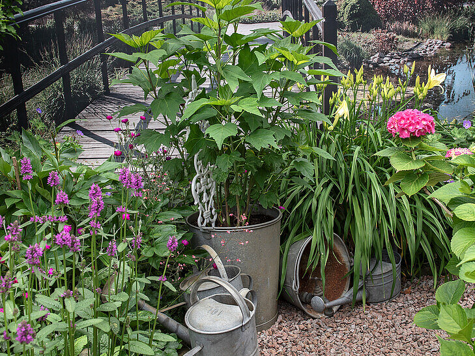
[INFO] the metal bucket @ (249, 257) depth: 2.03 metres
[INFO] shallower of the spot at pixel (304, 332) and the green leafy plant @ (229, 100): the green leafy plant @ (229, 100)
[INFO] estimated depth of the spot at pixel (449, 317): 1.12 metres
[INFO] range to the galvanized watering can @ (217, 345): 1.66 metres
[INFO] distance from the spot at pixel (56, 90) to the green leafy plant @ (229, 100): 1.28 metres
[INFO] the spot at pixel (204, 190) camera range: 2.10 metres
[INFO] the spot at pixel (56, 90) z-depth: 2.71 metres
